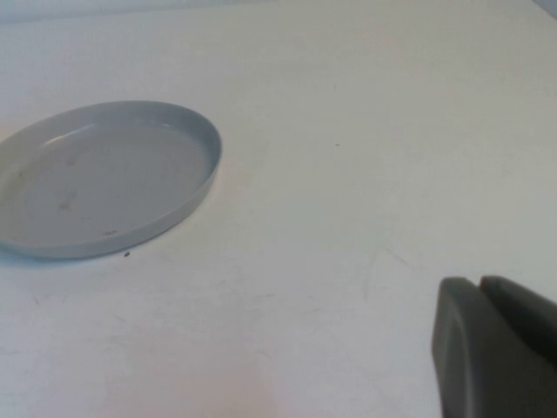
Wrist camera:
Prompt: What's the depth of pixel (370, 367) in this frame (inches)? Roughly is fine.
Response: Pixel (370, 367) has a depth from the camera of 11 in.

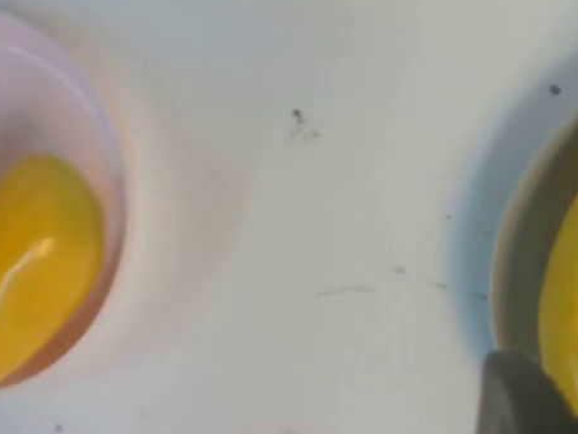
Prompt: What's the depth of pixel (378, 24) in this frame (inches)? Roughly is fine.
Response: Pixel (378, 24) has a depth from the camera of 13 in.

